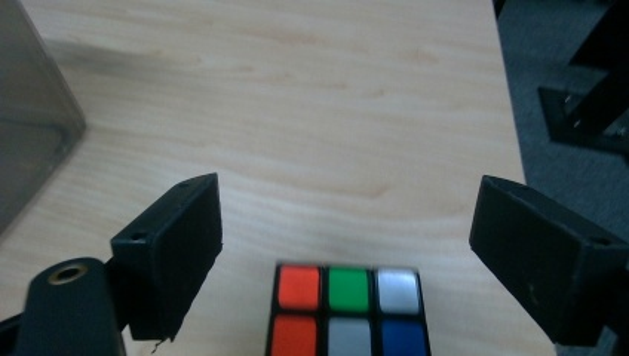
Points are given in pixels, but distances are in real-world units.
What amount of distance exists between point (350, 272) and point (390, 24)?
30.3 cm

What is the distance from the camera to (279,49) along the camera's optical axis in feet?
1.007

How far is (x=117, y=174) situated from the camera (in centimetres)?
21.6

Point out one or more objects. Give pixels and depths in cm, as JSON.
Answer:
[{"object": "wooden table", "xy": [312, 111], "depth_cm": 25.7}, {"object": "puzzle cube", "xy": [349, 312], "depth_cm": 11.4}]

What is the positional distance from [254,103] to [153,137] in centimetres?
8.0

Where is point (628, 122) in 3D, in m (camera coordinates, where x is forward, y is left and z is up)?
(1.094, -1.072, 0.189)

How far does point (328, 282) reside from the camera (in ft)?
0.392

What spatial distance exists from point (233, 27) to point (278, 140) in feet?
0.540

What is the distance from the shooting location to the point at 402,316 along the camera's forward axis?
0.372ft

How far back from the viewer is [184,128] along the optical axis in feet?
0.795

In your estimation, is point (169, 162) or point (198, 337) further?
point (169, 162)

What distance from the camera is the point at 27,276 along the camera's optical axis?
174mm

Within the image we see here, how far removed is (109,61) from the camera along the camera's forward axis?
0.948ft

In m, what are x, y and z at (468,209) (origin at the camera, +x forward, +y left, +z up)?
(0.207, -0.099, -0.021)

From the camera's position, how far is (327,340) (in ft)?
0.355

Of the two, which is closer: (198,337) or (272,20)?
(198,337)

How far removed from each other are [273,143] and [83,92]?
0.168m

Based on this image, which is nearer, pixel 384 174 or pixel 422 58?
pixel 384 174
